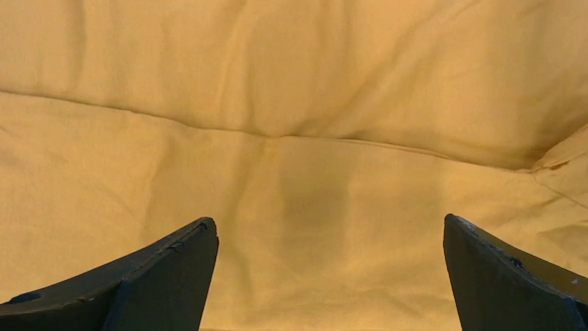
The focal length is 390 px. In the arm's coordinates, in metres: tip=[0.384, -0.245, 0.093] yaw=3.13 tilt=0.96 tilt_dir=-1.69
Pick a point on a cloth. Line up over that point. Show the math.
Cloth: pixel (324, 94)
Spot straight below the gripper: (310, 220)
Offset right in the image ≈ 0.007 m
Offset up in the image ≈ 0.071 m
Image right, in the arm's axes = (cos(yaw), sin(yaw)) = (cos(3.13), sin(3.13)) = (-1.000, 0.012)
Image up, in the arm's axes = (-sin(yaw), cos(yaw)) = (-0.012, -1.000)
Move = offset right × image right + offset up × image up = 0.007 × (-1.000, 0.012) + 0.071 × (-0.012, -1.000) = (-0.008, -0.071) m
Target = tip + move = (0.384, -0.245) + (-0.008, -0.071) = (0.376, -0.316) m
Distance to move = √((-0.008)² + (-0.071)²) = 0.071 m
Lined up to begin with (within 0.02 m)? 0.071 ≥ 0.02, so no
